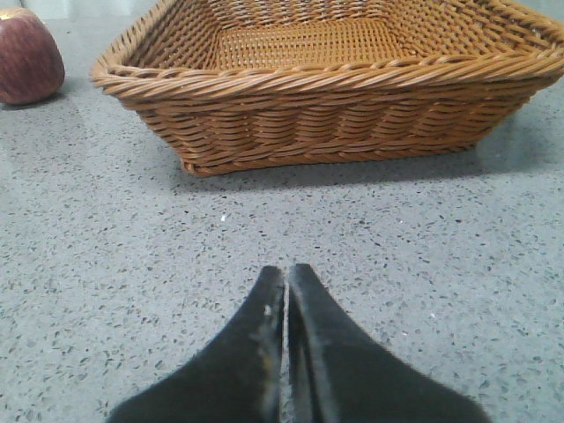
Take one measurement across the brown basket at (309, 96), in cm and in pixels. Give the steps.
True size ~ 20.4 cm
Edges: (101, 88), (544, 88)
Size in the image = 544 - 101 = 443 px
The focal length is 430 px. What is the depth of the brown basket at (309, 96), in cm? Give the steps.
Distance = focal length * true size / size in the image = 430 * 20.4 / 443 = 19.8 cm
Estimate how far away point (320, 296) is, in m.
0.092
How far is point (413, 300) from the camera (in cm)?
16.8
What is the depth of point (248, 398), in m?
0.055
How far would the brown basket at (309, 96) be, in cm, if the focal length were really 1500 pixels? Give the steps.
Distance = focal length * true size / size in the image = 1500 * 20.4 / 443 = 69.1 cm
